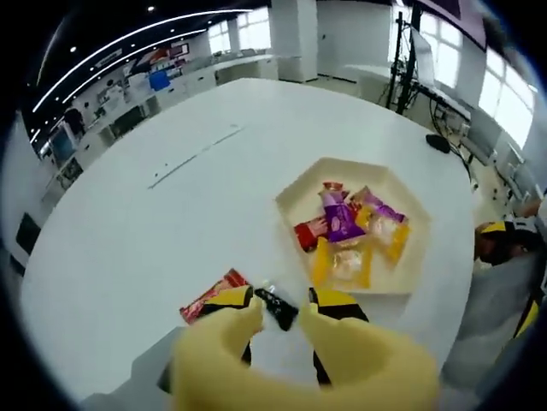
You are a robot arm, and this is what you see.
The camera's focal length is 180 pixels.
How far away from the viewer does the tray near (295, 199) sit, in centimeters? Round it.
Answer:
about 24 centimeters
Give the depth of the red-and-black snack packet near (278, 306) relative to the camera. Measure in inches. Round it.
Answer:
about 6 inches
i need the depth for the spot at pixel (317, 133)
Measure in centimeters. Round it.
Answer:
about 37 centimeters
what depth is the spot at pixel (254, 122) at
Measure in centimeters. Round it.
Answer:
about 42 centimeters
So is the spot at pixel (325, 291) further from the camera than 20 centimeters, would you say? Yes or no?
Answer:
no
